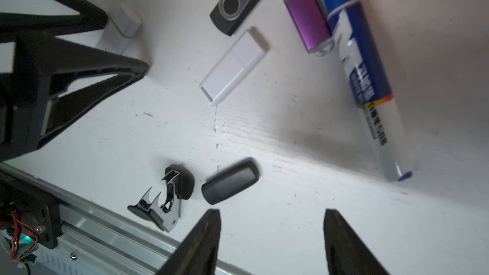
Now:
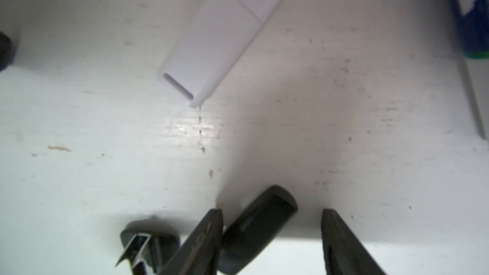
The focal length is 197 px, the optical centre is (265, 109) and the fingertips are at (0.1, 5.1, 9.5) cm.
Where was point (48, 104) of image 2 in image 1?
[148, 91]
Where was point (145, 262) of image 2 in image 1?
[174, 185]
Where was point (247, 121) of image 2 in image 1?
[239, 119]
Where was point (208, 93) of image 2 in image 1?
[221, 100]
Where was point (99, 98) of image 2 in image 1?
[171, 92]
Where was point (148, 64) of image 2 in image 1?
[196, 80]
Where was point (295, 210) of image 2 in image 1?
[260, 175]
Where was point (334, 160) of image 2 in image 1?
[285, 154]
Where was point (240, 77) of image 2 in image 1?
[238, 94]
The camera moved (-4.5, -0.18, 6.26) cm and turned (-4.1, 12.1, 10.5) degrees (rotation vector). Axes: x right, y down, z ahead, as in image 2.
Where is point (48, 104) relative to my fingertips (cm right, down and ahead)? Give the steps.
Match in image 1: (148, 91)
Lens distortion: small
Corrected for the turn = (148, 91) rotated by (4.1, -12.1, -10.5) degrees = (79, 102)
Shift in x = 79 - 48 = 31 px
Pixels from centre = 79 - 265 = -186 px
Depth = (focal length × move right - pixels from centre × move ahead) / shift = (197 × (-4.5) - (-186) × 6.26) / 31 = (-886.5 - (-1164.36)) / 31 = 277.86 / 31 = 9.0 cm
Right of the camera = (x - centre x) × depth / focal length = (48 - 265) × 9.0 / 197 = -9.9 cm
Down from the camera = (y - centre y) × depth / focal length = (104 - 109) × 9.0 / 197 = -0.2 cm
From the fingertips = (right, down, depth) - fingertips = (-9.9, -0.2, 9.0) - (0.1, 5.1, 9.5) = (-10.0, -5.3, -0.5) cm
Between the fingers? no
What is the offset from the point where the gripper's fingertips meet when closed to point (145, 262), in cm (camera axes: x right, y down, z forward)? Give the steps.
Match in image 1: (174, 185)
Lens distortion: small
Corrected for the turn = (174, 185) rotated by (4.1, -12.1, -10.5) degrees = (138, 198)
Shift in y = 198 - 262 = -64 px
Pixels from centre = 198 - 109 = 89 px
Depth = (focal length × move down - pixels from centre × move ahead) / shift = (197 × (-0.18) - 89 × 6.26) / (-64) = (-35.46 - 557.14) / (-64) = -592.6 / (-64) = 9.3 cm
Right of the camera ≈ -5.7 cm
Down from the camera ≈ 6.8 cm
From the fingertips = (right, down, depth) - fingertips = (-5.7, 6.8, 9.3) - (0.1, 5.1, 9.5) = (-5.8, 1.7, -0.2) cm
Between the fingers? no
